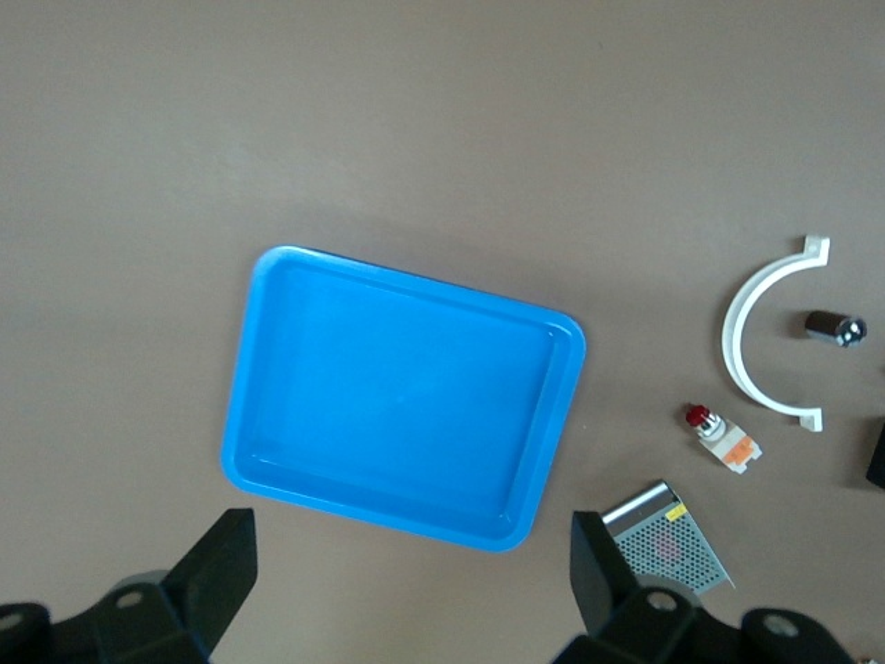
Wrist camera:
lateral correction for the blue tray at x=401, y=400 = left
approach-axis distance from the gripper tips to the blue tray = 40.4 centimetres
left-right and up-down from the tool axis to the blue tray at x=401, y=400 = left: 3.8 centimetres and down: 4.0 centimetres
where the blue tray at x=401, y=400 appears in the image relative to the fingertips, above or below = above
